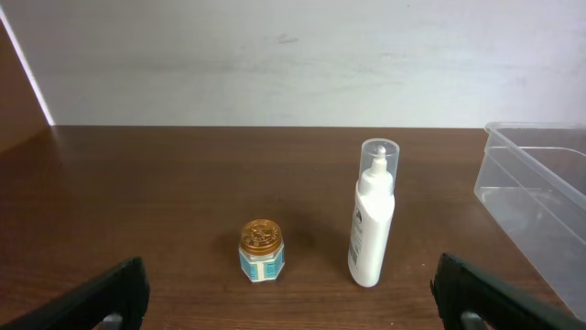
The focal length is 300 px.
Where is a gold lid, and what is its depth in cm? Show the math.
Pixel: (261, 239)
Edge pixels: (241, 237), (281, 237)
Span in the image = 281 − 241 = 40 px
Actual span ≈ 3.8 cm
Distance = focal length × actual span / span in the image = 300 × 3.8 / 40 = 28.5 cm
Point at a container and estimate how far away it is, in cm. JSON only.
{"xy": [529, 189], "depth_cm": 31.2}
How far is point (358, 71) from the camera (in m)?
0.57
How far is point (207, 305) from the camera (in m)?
0.27
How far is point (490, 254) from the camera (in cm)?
32.1
